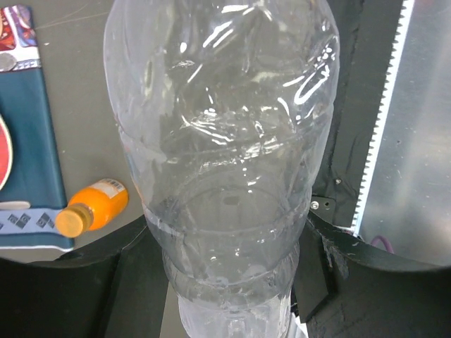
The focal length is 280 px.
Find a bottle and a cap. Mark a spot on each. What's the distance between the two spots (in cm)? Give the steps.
Bottle: at (97, 203), depth ≈ 39.0 cm
Cap: at (74, 220), depth ≈ 35.7 cm
Difference across the image ≈ 2.2 cm
Depth difference = 39.0 - 35.7 = 3.3 cm
Distance = √(difference across the image² + depth difference²) = √(2.2² + 3.3²) = 4.0 cm
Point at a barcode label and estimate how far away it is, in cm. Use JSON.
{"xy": [110, 186], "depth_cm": 43.1}
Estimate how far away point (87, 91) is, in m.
0.435
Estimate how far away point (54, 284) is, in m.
0.049
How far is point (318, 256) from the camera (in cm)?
9.3
